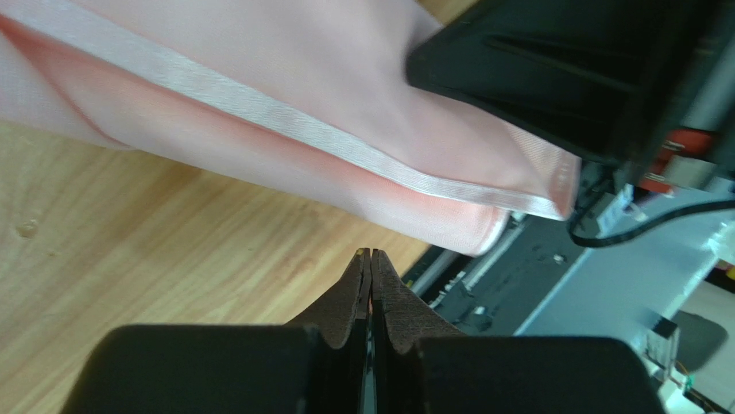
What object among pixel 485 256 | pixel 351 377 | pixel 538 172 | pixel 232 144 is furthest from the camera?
pixel 485 256

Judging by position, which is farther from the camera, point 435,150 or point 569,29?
point 435,150

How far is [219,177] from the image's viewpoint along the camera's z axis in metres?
0.137

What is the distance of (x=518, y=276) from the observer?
283 mm

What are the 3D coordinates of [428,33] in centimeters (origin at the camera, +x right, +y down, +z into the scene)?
(2.2, -7.1, 14.8)

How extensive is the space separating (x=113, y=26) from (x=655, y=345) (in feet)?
2.637

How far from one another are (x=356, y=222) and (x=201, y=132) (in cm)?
8.6

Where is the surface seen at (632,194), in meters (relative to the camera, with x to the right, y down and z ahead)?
(0.236, -0.015, 0.336)

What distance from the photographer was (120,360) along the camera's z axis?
31mm

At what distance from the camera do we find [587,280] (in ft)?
1.185

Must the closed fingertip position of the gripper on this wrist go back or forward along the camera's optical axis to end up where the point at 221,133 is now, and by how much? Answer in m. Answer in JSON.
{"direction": "back", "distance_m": 0.034}

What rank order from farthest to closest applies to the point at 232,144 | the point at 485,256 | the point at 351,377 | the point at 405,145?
the point at 485,256
the point at 405,145
the point at 232,144
the point at 351,377

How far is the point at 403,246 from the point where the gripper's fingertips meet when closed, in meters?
0.058

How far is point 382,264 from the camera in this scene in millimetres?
126

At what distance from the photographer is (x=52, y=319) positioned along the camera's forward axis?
0.413 ft

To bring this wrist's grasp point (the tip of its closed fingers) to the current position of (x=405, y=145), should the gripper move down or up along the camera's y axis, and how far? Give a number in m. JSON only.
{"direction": "up", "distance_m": 0.044}

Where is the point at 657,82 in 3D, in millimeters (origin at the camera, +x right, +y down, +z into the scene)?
(70, -31, 90)

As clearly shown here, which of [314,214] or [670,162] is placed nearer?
[670,162]

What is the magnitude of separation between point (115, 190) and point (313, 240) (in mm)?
79

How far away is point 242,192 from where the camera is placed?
0.144 meters

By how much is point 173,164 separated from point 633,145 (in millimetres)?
142

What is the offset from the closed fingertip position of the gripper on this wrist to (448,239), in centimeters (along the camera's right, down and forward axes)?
(3.8, -0.5, 3.3)

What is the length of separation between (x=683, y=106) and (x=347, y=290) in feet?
0.301

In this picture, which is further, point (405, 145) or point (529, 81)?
point (405, 145)

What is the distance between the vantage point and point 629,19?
96 mm

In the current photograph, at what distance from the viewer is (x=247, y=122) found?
11.6 centimetres
